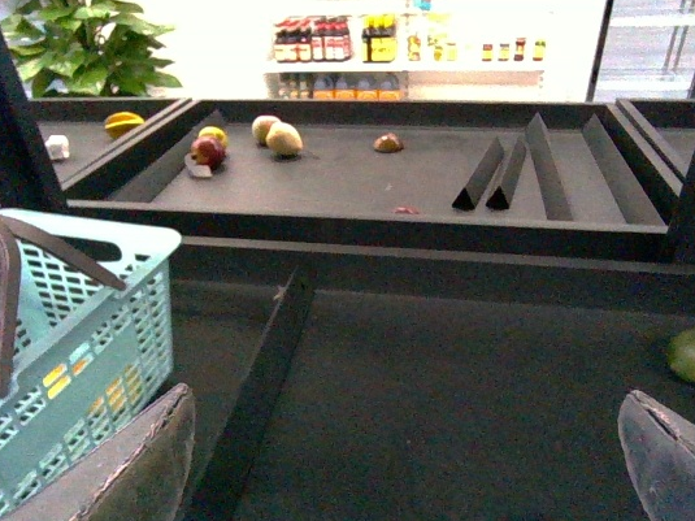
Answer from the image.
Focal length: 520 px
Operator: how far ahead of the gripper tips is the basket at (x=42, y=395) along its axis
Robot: Only counting the approach direction, the basket is forward of the fingertip plane by 8.4 in.
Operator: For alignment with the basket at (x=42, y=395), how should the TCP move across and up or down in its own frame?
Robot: Aligning the claw with the basket at (x=42, y=395) in the gripper's frame takes 9.7 in left and 7.4 in down.
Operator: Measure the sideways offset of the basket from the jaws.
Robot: The left-right offset of the basket with respect to the end effector is 9.7 in left.
